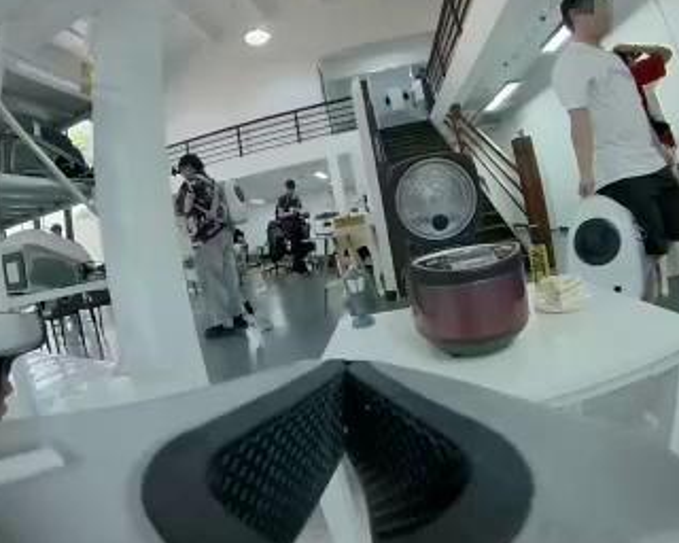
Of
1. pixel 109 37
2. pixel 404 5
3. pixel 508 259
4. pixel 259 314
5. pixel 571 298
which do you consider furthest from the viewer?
pixel 404 5

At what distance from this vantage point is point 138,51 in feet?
3.623

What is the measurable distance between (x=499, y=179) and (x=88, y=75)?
410.0 cm

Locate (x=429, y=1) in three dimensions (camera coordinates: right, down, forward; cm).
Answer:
(195.0, -573.4, 518.0)

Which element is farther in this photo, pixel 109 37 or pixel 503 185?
pixel 503 185

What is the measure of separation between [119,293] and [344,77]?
6.460 metres

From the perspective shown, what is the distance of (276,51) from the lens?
5774 mm

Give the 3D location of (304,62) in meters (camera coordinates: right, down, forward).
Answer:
(-0.789, -4.372, 5.822)

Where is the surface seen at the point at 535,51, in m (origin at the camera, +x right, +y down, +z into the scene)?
(2.525, -2.684, 3.027)

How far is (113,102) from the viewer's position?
3.514 ft

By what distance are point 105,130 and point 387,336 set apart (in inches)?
53.47

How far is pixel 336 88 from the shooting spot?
6.053 m

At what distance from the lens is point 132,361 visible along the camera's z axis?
3.994 ft

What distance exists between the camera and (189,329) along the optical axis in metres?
1.409

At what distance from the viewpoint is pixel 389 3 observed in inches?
207.63

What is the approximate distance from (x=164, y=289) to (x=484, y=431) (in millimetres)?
1433

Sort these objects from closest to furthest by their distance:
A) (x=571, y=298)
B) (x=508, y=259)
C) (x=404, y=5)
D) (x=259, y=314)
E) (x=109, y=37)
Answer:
(x=508, y=259), (x=571, y=298), (x=109, y=37), (x=259, y=314), (x=404, y=5)

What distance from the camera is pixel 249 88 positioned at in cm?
603.6

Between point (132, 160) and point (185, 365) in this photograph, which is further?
point (185, 365)

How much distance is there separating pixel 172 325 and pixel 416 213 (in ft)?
3.587

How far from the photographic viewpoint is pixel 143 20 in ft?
3.593

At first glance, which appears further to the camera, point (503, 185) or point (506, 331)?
point (503, 185)

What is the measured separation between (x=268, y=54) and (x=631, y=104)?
6.899 m
